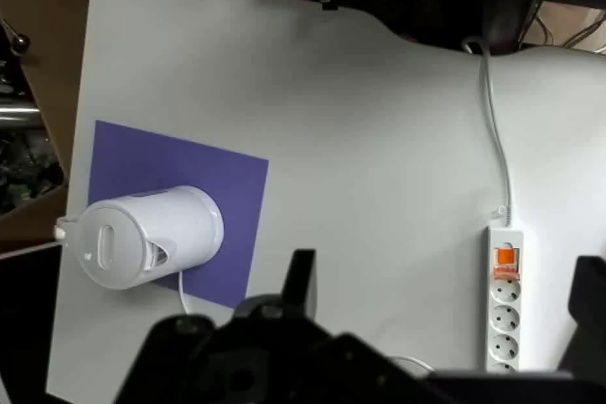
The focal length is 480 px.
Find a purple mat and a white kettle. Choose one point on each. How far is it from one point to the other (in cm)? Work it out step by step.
Purple mat: pixel (242, 195), depth: about 77.5 cm
White kettle: pixel (161, 235), depth: about 64.2 cm
Offset across the image: about 9.7 cm
Depth offset = 77.5 - 64.2 = 13.3 cm
Straight-line distance = sqrt(offset across the image^2 + depth offset^2) = sqrt(9.7^2 + 13.3^2) = 16.5 cm
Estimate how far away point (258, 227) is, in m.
0.78
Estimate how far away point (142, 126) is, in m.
0.80
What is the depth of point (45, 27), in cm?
109.6
